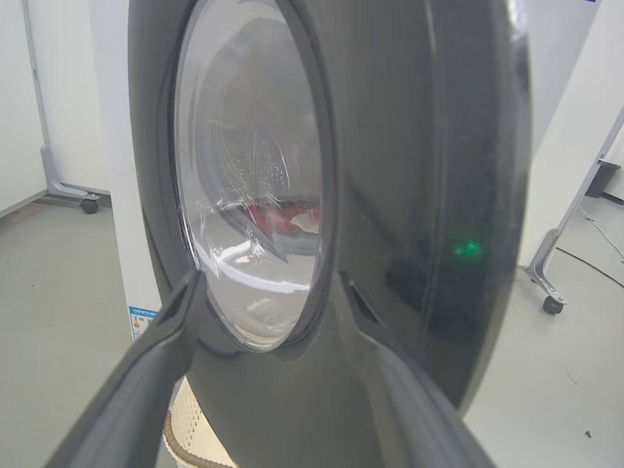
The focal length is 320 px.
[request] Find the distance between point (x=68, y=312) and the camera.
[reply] 0.68 metres.
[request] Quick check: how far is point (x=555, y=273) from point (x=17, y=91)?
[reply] 2.06 metres.
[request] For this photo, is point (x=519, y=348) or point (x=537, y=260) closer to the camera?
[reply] Point (x=519, y=348).
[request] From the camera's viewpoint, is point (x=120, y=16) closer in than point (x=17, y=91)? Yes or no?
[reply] Yes.
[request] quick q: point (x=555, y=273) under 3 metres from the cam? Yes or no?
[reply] Yes.
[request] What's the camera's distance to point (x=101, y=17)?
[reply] 0.36 metres.
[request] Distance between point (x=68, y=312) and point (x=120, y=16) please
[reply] 0.65 metres.
